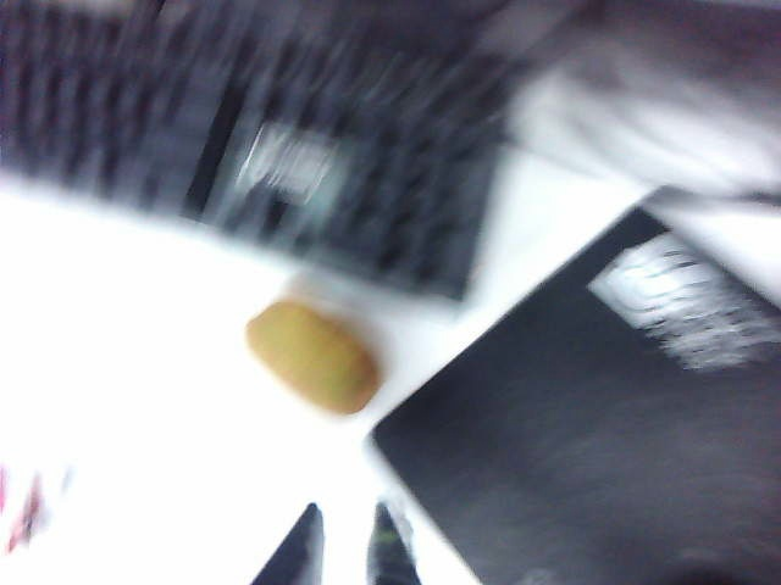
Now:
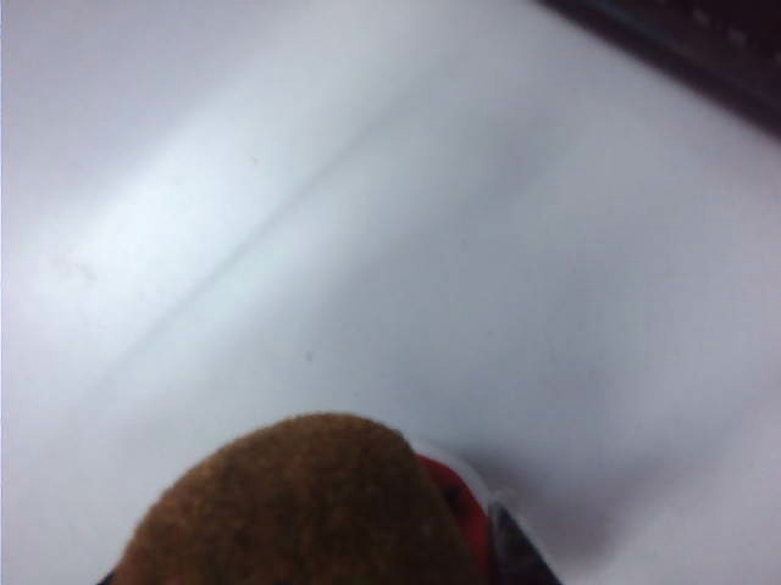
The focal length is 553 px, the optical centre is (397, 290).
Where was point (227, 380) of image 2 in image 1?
out of view
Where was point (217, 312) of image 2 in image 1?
out of view
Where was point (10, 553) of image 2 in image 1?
out of view
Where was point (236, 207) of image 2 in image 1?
out of view
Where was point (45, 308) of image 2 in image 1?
out of view
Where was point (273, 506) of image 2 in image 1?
on the gripper
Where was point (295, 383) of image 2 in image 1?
out of view
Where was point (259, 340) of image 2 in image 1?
out of view
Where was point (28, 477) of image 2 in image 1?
out of view
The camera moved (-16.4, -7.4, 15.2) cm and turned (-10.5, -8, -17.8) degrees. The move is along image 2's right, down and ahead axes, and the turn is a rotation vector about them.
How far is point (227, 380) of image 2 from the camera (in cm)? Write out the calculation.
Same point in image 1: out of view, so can't triangulate
Depth: about 18.5 cm
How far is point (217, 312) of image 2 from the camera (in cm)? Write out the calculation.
Same point in image 1: out of view, so can't triangulate
Depth: about 18.8 cm
